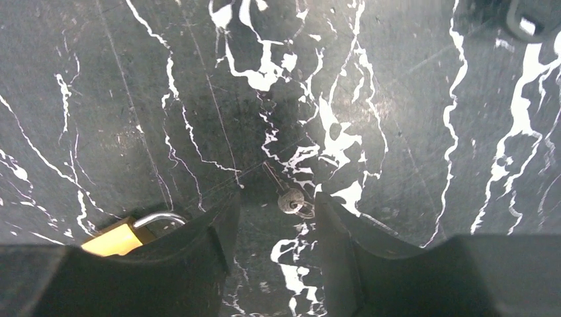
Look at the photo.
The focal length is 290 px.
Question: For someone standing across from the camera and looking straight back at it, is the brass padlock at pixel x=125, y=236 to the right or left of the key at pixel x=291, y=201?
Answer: right

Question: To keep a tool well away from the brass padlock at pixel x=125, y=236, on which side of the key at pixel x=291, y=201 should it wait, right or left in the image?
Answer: right

